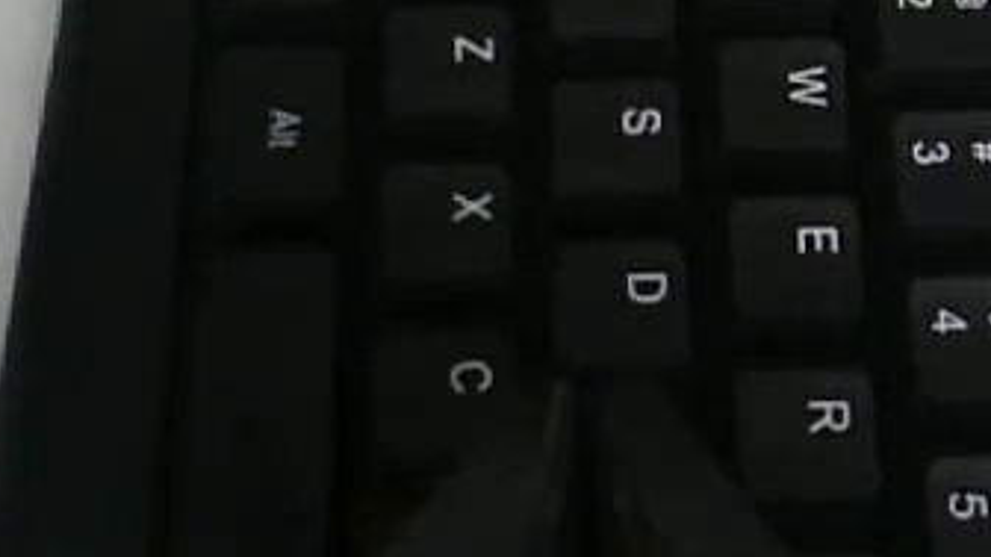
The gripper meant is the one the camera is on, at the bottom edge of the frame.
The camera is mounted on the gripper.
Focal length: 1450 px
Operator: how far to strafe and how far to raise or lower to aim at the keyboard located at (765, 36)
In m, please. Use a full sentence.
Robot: To point right at the keyboard, I need to shift 0.023 m to the right and 0.026 m up.
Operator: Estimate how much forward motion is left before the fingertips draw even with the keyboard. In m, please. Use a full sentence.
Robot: Moving straight along its axis, the tool tip reaches the level of the keyboard after 0.063 m.
